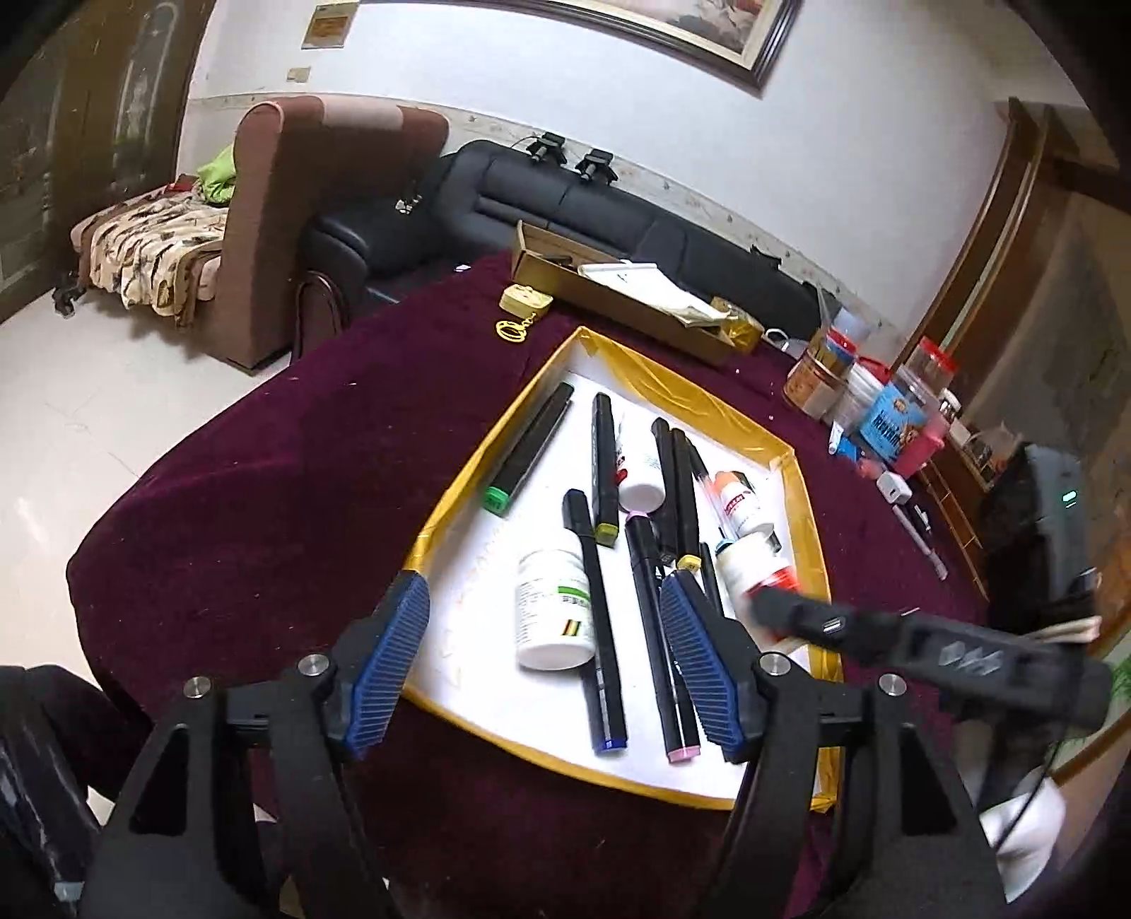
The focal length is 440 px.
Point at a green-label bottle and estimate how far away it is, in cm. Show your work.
Pixel: (555, 611)
Edge pixels: (515, 601), (589, 599)
Size in pixels = √((589 − 515)² + (601 − 599)²) = 74 px
Physical size ≈ 3.0 cm
Distance = focal length × physical size / size in pixels = 440 × 3.0 / 74 = 17.8 cm
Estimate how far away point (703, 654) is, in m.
0.083
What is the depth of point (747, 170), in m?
1.318
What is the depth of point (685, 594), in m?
0.102
